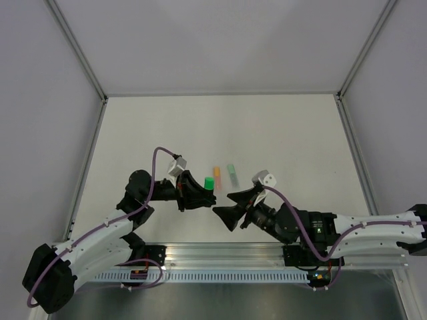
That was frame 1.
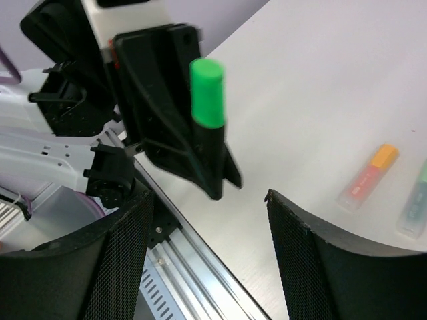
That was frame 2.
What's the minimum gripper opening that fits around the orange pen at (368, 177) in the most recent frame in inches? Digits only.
1.1
